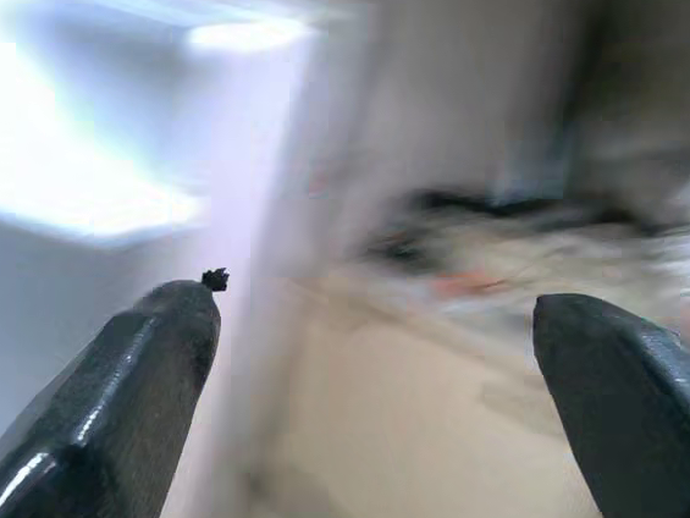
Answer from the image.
spatial distance pixel (379, 331) to pixel (139, 412) (millimeters): 831
pixel (412, 5) depth (millimeters): 883
measured depth of pixel (159, 376) (millimeters): 69
est. distance pixel (412, 5) to pixel (458, 491) (millimeters): 832
